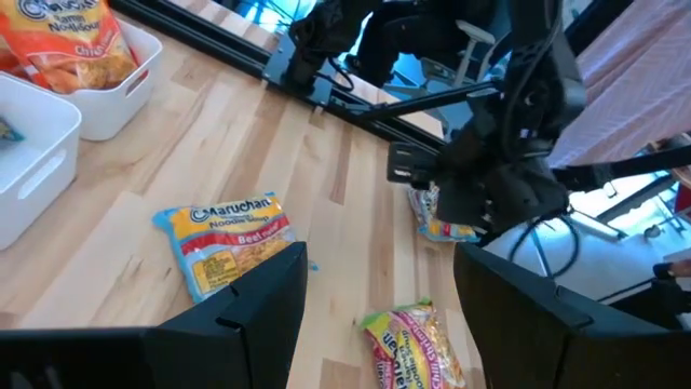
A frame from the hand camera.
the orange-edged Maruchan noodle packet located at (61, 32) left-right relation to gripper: left
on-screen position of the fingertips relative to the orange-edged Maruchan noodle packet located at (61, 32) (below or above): below
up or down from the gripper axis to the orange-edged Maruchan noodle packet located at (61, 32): up
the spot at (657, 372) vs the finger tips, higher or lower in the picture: lower
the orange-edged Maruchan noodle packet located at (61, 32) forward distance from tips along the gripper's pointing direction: 11.8 in
